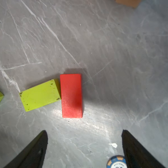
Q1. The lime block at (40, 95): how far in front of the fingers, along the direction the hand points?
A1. About 5.6 cm.

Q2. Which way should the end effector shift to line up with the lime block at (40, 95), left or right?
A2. Left.

